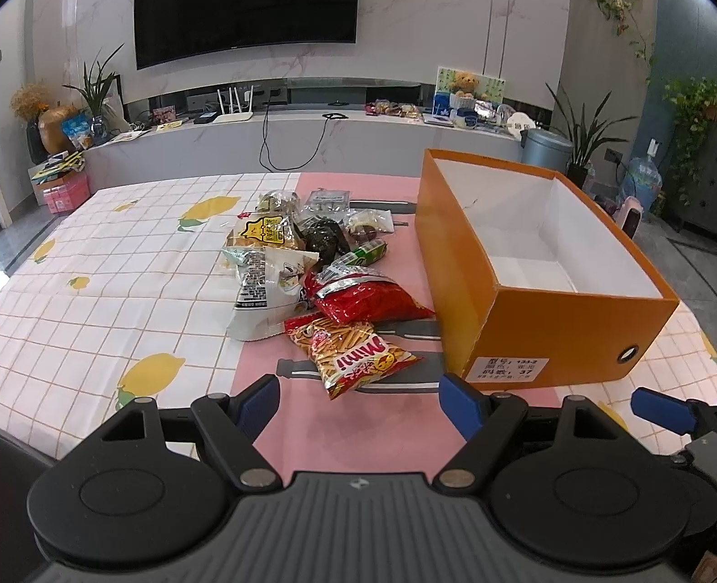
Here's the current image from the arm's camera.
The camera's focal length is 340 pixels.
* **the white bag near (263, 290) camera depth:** 299 millimetres.
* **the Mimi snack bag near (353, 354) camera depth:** 266 millimetres.
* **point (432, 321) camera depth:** 348 millimetres.
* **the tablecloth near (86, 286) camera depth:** 364 millimetres.
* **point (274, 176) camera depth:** 631 millimetres.
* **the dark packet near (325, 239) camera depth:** 405 millimetres.
